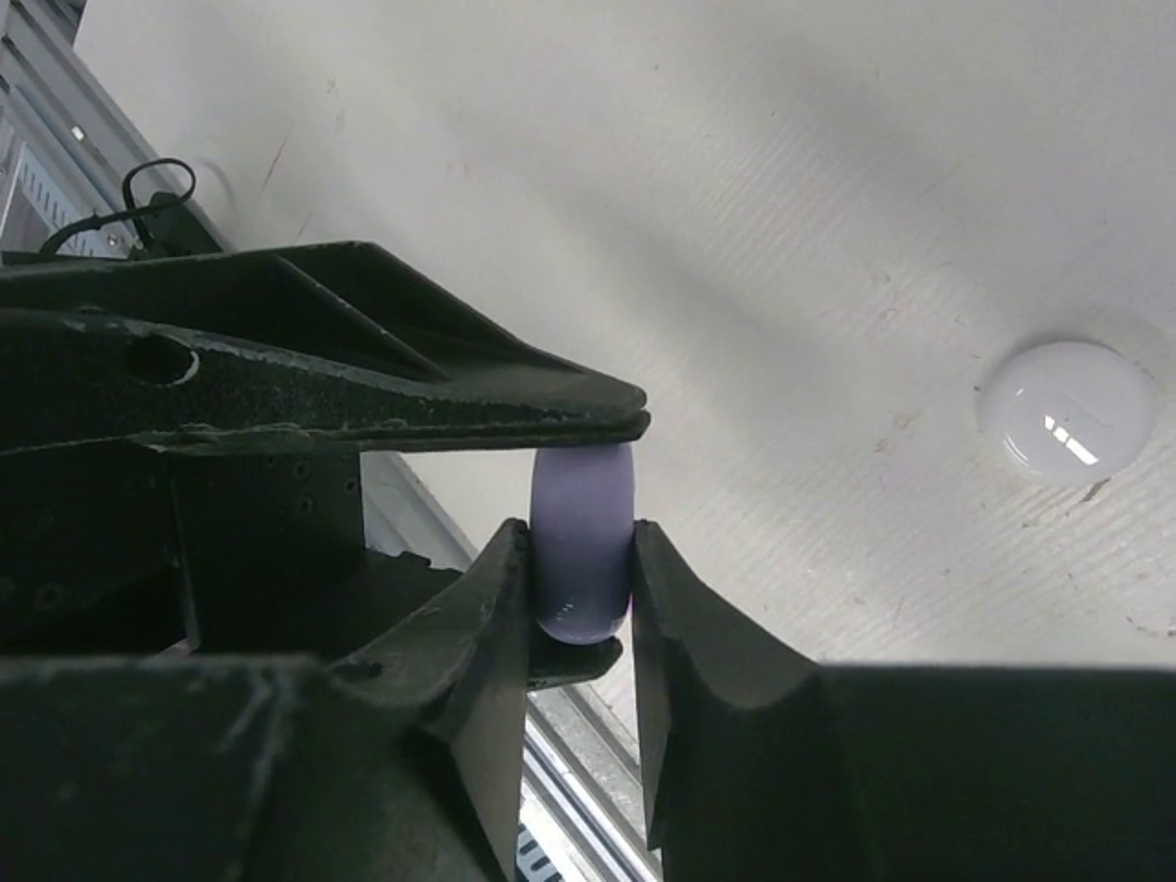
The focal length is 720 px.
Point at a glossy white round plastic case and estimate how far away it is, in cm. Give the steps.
Location: (1068, 412)
Endpoints: (1016, 357), (1124, 465)
Span in the image = √((1124 - 1016)² + (465 - 357)²) = 153 px
True span ≈ 4.9 cm
Distance = focal length × true span / span in the image = 720 × 4.9 / 153 = 23.1 cm
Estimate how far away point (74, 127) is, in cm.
49.6
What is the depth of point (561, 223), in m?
0.332
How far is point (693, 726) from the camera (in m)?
0.066
